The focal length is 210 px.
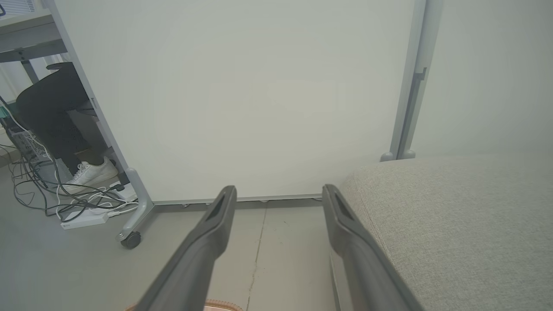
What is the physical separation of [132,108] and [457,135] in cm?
108.8

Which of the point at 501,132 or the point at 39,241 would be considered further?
the point at 39,241

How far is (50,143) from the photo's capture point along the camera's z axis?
1042 mm

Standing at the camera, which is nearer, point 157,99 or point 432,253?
point 432,253

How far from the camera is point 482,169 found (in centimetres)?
37.8

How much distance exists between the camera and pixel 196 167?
0.80 meters

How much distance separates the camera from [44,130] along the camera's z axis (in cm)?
101.0

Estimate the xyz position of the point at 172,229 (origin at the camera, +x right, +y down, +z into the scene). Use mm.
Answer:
(-425, 228, 857)

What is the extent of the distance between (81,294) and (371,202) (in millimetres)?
884

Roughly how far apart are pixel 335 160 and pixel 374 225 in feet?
1.50

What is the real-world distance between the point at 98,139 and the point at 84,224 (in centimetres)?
59.6

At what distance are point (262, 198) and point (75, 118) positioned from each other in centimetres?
117.5

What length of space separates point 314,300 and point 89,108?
1490mm

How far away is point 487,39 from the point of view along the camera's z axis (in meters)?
0.55

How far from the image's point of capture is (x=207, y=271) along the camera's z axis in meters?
0.07

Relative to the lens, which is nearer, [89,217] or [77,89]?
[89,217]

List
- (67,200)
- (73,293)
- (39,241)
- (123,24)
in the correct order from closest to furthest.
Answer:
(123,24) → (73,293) → (39,241) → (67,200)

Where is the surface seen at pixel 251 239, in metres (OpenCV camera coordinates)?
(-0.092, 0.243, 0.774)

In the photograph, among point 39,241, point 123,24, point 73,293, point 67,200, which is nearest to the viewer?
point 123,24

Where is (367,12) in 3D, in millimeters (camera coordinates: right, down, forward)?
(235, -417, 536)

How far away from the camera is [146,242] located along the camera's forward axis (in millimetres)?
807

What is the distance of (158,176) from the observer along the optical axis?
827 millimetres

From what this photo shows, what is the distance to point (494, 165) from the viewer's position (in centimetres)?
38.4
